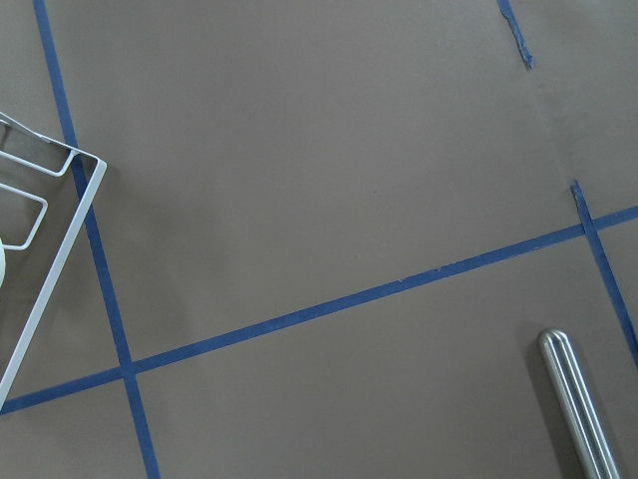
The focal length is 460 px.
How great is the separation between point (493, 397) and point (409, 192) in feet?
0.59

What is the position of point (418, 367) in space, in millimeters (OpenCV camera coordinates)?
(80, 102, 377)

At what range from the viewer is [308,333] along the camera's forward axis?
0.38 metres

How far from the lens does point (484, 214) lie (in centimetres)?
39.3

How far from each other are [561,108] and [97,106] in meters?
0.41

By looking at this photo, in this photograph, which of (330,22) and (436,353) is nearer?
(436,353)

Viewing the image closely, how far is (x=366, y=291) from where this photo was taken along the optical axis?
385 mm

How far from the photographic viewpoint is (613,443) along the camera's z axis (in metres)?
0.37

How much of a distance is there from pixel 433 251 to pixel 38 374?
0.34 metres

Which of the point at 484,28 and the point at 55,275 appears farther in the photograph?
the point at 484,28

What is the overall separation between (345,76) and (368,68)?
2.2 cm

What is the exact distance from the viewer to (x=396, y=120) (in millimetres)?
403

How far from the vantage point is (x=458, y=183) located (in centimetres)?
39.6

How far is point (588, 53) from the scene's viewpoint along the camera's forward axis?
41.1 cm

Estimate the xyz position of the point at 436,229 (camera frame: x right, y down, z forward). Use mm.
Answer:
(98, -11, 391)

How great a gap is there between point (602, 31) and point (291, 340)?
0.39 metres

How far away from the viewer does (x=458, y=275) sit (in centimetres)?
38.6

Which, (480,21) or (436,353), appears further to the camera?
(480,21)

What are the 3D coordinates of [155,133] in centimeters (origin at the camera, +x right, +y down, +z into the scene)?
(-14.3, -9.4, 40.2)

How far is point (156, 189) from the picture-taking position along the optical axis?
0.40 m

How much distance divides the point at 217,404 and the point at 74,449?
0.12 m
